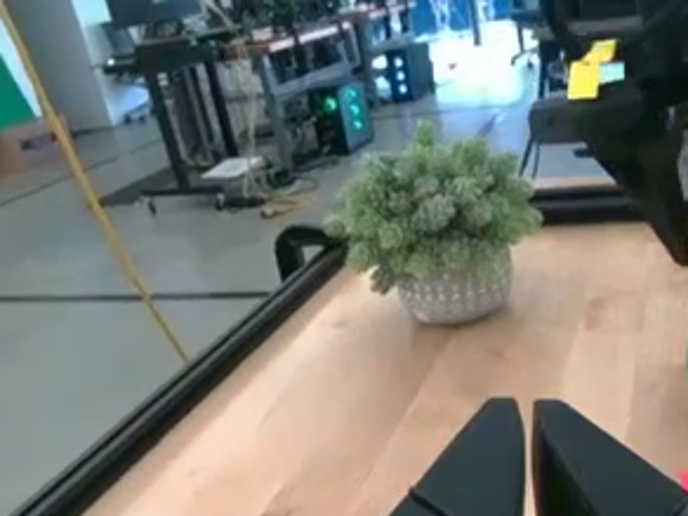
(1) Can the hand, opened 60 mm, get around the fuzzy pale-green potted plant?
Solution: No
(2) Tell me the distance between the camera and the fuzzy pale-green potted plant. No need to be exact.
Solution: 522 mm
